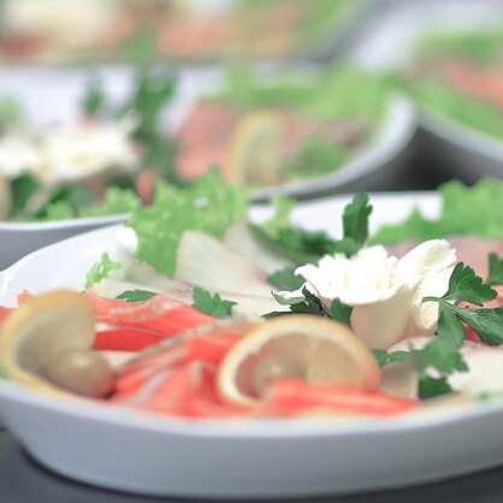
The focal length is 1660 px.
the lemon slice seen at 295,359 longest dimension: 2.0 in
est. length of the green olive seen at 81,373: 0.9 in
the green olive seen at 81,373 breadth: 0.6 in
